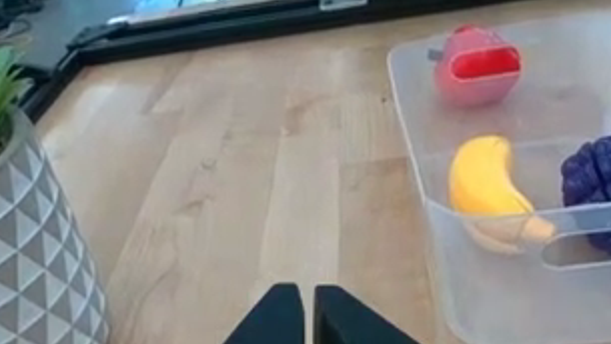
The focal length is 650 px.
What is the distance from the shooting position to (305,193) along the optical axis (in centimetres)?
44.8

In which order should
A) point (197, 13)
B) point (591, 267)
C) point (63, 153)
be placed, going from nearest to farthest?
point (591, 267)
point (63, 153)
point (197, 13)

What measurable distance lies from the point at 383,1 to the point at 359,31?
44mm

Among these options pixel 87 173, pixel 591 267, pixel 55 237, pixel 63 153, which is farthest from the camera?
pixel 63 153

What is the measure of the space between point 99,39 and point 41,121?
18.0 centimetres

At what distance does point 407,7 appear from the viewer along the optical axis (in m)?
0.70

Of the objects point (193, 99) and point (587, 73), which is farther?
point (193, 99)

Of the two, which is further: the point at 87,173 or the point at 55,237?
the point at 87,173

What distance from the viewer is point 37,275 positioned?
28.9 cm

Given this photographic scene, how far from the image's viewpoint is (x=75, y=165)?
54.2cm

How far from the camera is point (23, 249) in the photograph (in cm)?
28.0

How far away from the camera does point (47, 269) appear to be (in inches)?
11.62

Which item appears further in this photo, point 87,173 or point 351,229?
point 87,173

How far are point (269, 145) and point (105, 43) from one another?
35.5cm

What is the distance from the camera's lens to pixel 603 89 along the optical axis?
0.43m

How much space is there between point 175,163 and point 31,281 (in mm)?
235

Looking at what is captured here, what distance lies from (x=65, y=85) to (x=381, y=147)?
1.305 ft

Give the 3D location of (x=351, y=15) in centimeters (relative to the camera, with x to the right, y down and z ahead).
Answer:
(4.8, -16.8, 71.4)

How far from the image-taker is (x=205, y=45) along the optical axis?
2.435ft

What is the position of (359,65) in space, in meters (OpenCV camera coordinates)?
(0.049, -0.100, 0.623)

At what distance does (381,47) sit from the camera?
0.65 meters

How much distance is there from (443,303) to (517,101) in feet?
0.60

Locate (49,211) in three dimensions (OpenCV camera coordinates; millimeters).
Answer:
(-122, 19, 299)
